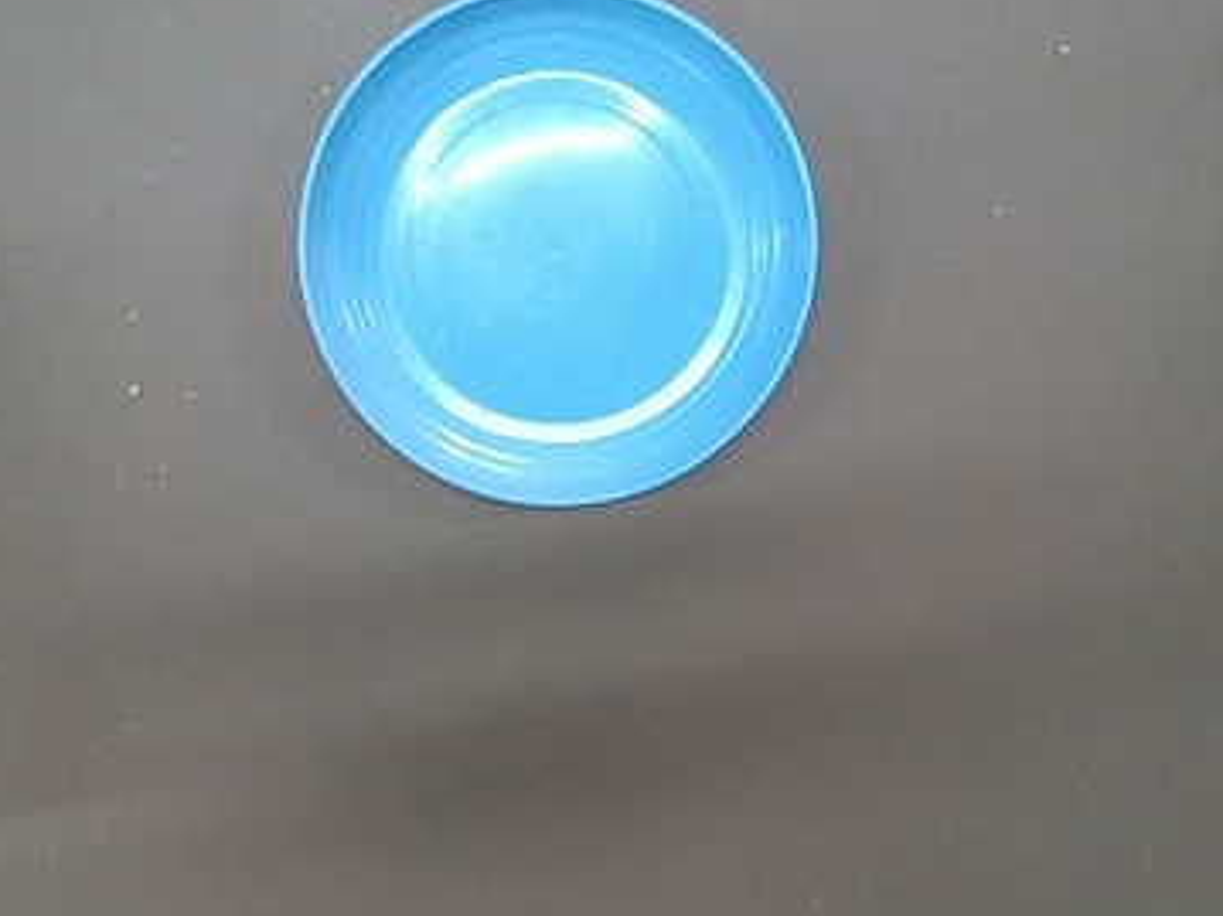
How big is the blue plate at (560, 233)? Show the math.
Real size ≈ 19.8 cm
Edges: (373, 428), (742, 59)
Size in pixels = √((742 − 373)² + (428 − 59)²) = 522 px
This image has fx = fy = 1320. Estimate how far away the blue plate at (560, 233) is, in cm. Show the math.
Distance = focal length × real size / size in pixels = 1320 × 19.8 / 522 = 50.1 cm
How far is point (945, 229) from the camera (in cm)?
52.8
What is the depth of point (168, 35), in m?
0.509
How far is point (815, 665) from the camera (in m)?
0.560
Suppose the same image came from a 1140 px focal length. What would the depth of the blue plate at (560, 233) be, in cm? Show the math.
Distance = focal length × real size / size in pixels = 1140 × 19.8 / 522 = 43.2 cm
